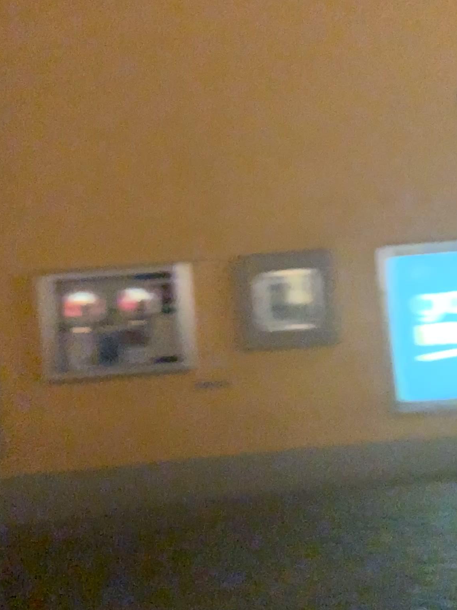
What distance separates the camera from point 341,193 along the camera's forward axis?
16.0 feet

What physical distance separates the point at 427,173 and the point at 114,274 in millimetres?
2494

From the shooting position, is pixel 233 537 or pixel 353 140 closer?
pixel 233 537

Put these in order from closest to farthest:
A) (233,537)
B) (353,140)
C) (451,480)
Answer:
(233,537)
(451,480)
(353,140)

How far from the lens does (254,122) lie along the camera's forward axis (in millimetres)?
4823

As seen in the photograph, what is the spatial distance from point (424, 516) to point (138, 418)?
210cm

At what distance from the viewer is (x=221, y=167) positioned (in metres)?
4.81

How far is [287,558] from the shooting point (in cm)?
372

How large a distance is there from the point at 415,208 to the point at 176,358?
6.99ft

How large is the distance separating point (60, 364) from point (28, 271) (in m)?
0.72

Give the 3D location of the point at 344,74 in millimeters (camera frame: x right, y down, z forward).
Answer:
(893, -1775, 4912)

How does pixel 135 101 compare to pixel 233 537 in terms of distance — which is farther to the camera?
pixel 135 101

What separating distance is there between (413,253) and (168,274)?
1.86m

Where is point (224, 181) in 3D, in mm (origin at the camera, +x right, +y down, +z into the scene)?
(-27, -920, 4814)

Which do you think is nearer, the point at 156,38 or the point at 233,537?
the point at 233,537

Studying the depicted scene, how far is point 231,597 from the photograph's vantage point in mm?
3349

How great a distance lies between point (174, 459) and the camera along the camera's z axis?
16.0 feet

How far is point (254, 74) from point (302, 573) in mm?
3456

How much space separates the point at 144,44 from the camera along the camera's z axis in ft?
15.7

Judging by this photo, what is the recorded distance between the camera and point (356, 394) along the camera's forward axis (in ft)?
16.1

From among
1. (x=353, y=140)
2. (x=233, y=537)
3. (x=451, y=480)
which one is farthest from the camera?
(x=353, y=140)

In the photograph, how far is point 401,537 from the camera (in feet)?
12.5

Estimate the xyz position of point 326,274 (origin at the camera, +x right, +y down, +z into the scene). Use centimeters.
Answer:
(74, -23, 486)
